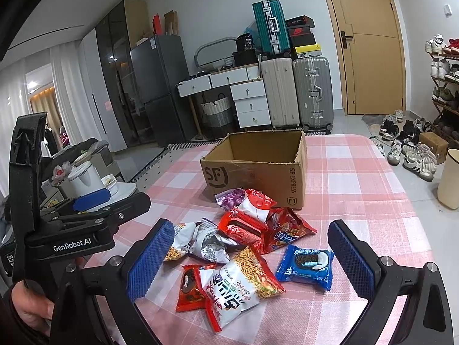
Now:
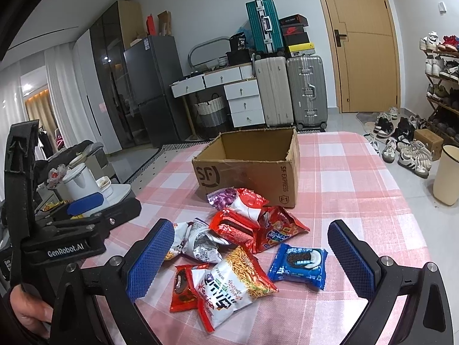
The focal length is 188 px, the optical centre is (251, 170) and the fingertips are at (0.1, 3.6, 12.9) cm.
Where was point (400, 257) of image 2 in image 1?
[404, 260]
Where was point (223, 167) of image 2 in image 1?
[231, 167]
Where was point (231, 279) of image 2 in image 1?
[239, 280]
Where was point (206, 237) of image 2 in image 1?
[214, 238]
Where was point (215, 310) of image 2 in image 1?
[222, 310]
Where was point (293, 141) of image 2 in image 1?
[301, 143]
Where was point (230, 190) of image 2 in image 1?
[238, 191]
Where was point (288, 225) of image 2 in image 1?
[296, 226]
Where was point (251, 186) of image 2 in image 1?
[259, 187]
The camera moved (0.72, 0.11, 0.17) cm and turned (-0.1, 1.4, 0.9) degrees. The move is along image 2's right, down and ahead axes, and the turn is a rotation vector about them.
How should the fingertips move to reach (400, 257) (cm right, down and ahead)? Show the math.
Same point in image 1: (404, 260)
Lens distortion: too large to triangulate
Depth ≈ 19.2 cm
Right of the camera ≈ 22.5 cm
Down from the camera ≈ 13.2 cm
From the fingertips = (right, down, depth) − fingertips = (22.5, 13.2, 19.2) − (0.1, 3.6, 12.9) = (22.4, 9.6, 6.3) cm
If I closed now, would that point be between the fingertips? no
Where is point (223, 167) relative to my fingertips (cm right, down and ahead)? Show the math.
Same point in image 1: (231, 167)
Lens distortion: small
Without the rotation = (231, 167) rotated by (0.1, -1.4, -0.9) degrees = (226, 167)
Disparity in x = 226 − 223 = 3 px, too small to triangulate
Depth ≈ 33.7 cm
Right of the camera = (x − centre x) × depth / focal length = (223 − 251) × 33.7 / 188 = -5.0 cm
Down from the camera = (y − centre y) × depth / focal length = (167 − 170) × 33.7 / 188 = -0.5 cm
From the fingertips = (right, down, depth) − fingertips = (-5.0, -0.5, 33.7) − (0.1, 3.6, 12.9) = (-5.1, -4.1, 20.8) cm
If I closed now, would that point be between the fingertips? no
